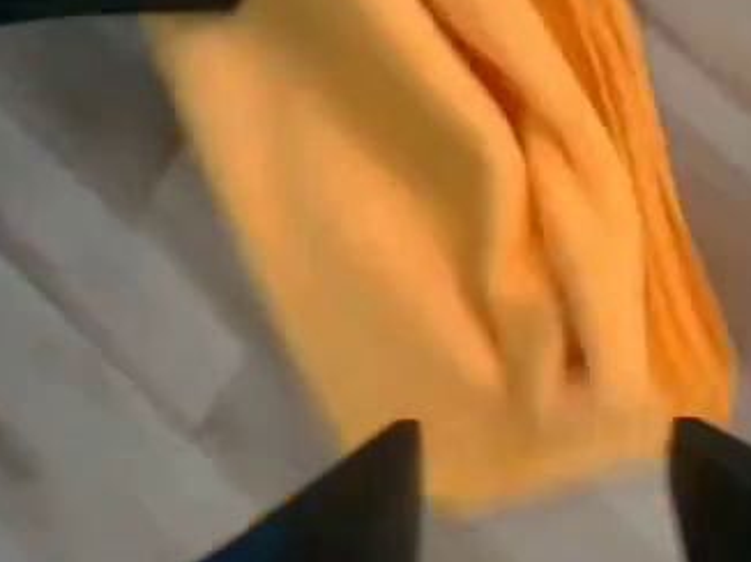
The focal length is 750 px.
For alignment with the orange towel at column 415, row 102, the direction of travel is left.
Only counting the approach direction, the orange towel is forward of the fingertip plane by 7.1 centimeters.
In this camera frame, the fingers aim at the orange towel once they move up.
